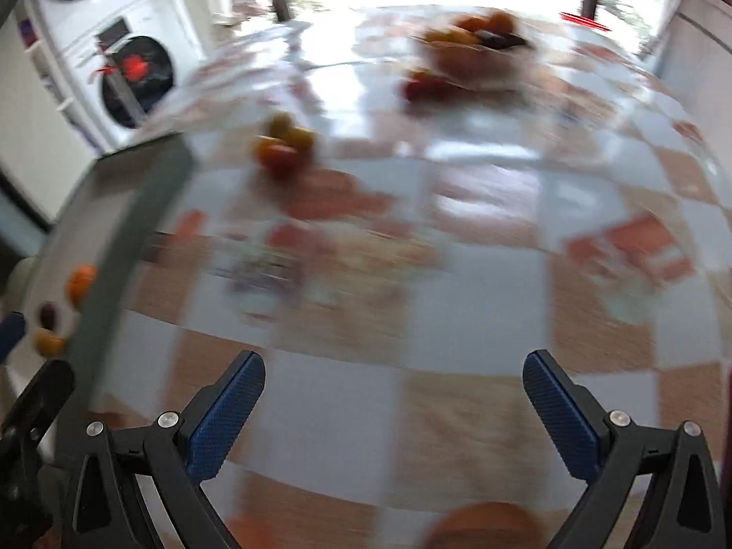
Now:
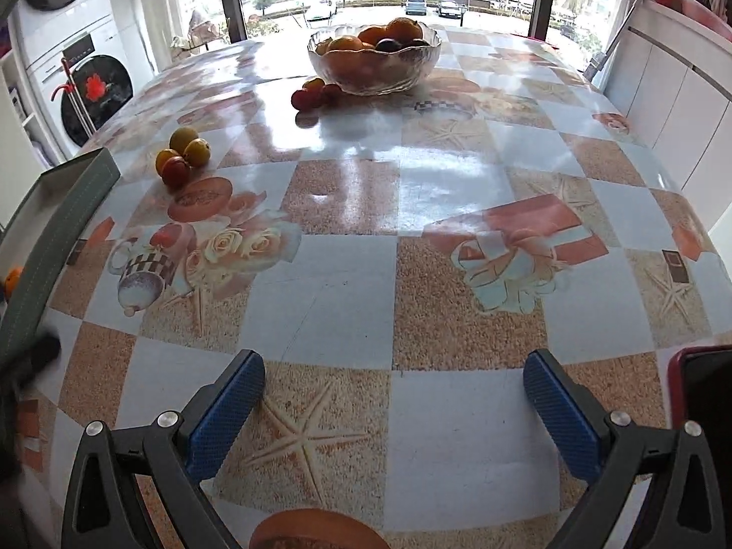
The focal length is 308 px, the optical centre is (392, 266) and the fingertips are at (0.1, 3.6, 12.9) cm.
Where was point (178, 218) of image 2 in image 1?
[296, 215]
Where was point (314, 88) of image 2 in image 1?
[426, 81]
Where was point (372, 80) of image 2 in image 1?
[480, 75]
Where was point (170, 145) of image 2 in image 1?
[267, 131]
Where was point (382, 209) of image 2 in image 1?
[520, 219]
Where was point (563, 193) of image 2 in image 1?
[660, 211]
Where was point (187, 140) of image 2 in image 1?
[286, 127]
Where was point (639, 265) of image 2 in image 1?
[714, 283]
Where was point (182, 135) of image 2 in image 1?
[278, 121]
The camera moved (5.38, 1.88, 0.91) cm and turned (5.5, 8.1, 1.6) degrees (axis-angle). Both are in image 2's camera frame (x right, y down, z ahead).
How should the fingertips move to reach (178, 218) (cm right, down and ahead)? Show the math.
In image 1: (296, 215)
Lens distortion: too large to triangulate
Estimated depth ~ 16.2 cm
Right of the camera ~ -13.9 cm
Down from the camera ~ -3.1 cm
Offset = (right, down, depth) - fingertips = (-13.9, -3.1, 16.2) - (0.1, 3.6, 12.9) = (-14.0, -6.7, 3.3) cm
Between the fingers? no
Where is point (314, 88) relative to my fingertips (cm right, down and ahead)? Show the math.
In image 1: (426, 81)
Lens distortion: too large to triangulate
Estimated depth ~ 22.5 cm
Right of the camera ~ -6.6 cm
Down from the camera ~ -15.1 cm
Offset = (right, down, depth) - fingertips = (-6.6, -15.1, 22.5) - (0.1, 3.6, 12.9) = (-6.7, -18.7, 9.6) cm
Between the fingers? no
